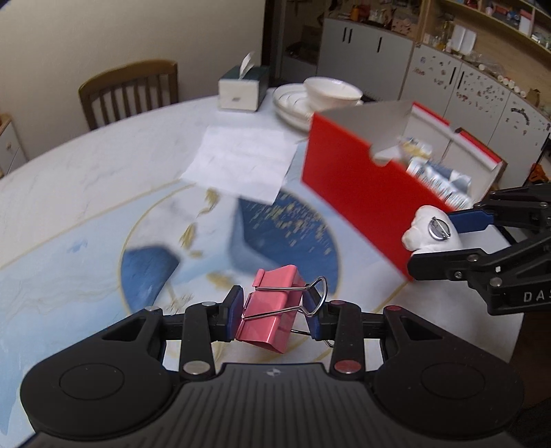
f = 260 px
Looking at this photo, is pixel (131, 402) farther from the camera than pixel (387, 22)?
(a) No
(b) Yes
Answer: (a)
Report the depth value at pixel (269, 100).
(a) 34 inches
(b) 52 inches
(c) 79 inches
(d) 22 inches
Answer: (d)
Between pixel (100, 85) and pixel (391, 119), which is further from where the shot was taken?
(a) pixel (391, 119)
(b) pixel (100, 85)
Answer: (b)
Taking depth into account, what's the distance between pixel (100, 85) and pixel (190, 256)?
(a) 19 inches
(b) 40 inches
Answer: (b)
